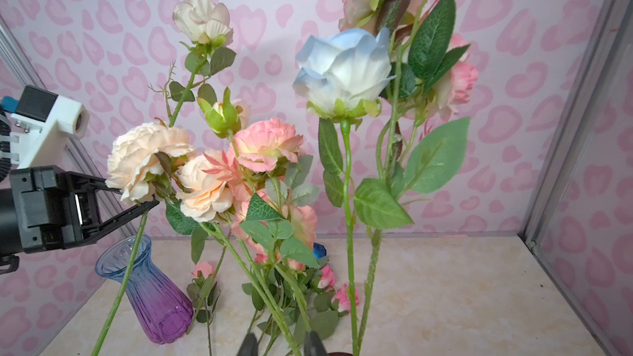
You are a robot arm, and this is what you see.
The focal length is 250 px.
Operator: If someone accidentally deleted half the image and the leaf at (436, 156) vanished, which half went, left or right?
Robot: right
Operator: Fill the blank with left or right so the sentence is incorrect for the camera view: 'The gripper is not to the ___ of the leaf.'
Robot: left
